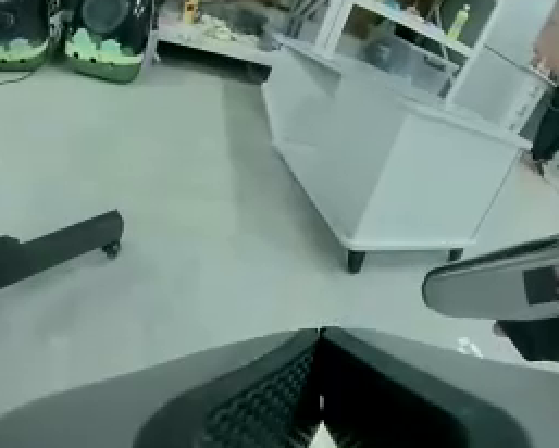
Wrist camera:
### Can you tell how far the spot at (112, 64) is from the camera? Round it. Say it as you would aloud.
three feet

### what's the real distance the spot at (538, 44) to the spot at (479, 181)
Round it. Say it as you would aloud.
ten feet

### In this picture, how far from the camera is the spot at (449, 59)? Round it. Say it as you would aloud.
six feet

### Which is further off, the spot at (251, 44) or the spot at (501, 229)?
the spot at (251, 44)

### Let me know the depth of the spot at (203, 107). Round it. Say it as you would aloud.
four feet

